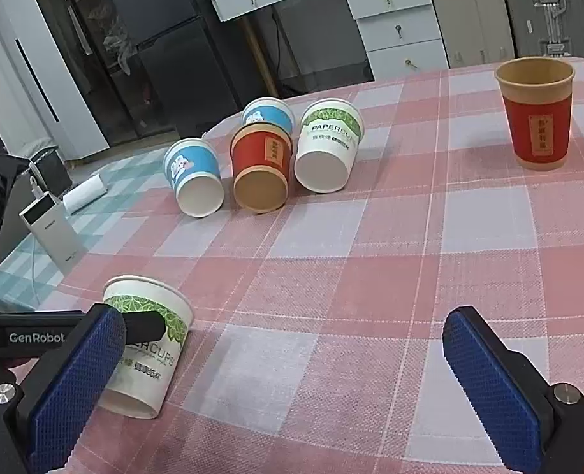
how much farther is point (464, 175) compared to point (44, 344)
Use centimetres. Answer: 18 centimeters
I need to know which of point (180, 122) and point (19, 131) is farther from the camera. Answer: point (19, 131)
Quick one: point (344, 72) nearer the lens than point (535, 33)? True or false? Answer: false
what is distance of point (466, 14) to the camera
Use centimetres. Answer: 129 centimeters
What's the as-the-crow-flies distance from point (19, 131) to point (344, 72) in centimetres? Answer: 267 centimeters
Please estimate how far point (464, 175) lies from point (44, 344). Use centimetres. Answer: 35 centimeters
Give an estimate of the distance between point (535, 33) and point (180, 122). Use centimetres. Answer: 196 centimeters
